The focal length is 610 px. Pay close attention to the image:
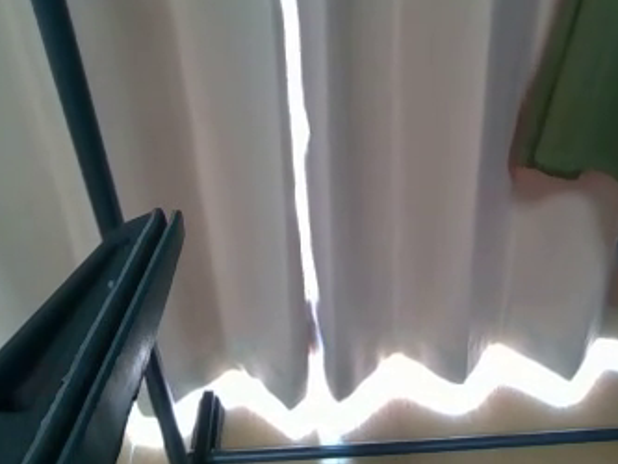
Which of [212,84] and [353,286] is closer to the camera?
[212,84]

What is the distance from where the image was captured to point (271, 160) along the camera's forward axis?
687 millimetres

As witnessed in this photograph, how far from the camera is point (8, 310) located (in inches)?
32.10

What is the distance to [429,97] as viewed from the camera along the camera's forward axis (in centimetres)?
66.8

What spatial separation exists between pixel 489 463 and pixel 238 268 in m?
0.455

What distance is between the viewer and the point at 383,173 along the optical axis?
28.86 inches

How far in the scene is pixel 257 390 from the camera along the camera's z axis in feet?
3.144

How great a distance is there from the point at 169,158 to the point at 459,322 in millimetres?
450

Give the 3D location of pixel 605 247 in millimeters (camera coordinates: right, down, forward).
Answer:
(396, 21, 773)

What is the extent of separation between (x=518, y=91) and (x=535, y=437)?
0.516 metres

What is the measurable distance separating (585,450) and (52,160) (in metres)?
0.809

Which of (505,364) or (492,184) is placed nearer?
(492,184)

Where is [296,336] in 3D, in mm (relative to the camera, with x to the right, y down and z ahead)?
(-18, 149, 850)

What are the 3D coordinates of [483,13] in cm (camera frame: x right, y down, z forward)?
(17.2, -21.5, 58.9)

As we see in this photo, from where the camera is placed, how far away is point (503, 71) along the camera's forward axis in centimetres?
62.7

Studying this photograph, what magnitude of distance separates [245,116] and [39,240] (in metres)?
0.318

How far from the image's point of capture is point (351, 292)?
2.672ft

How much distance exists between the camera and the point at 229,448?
909mm

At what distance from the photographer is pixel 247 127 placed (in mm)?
675

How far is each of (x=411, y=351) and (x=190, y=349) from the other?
1.103 ft

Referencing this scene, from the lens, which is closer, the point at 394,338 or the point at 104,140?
the point at 104,140
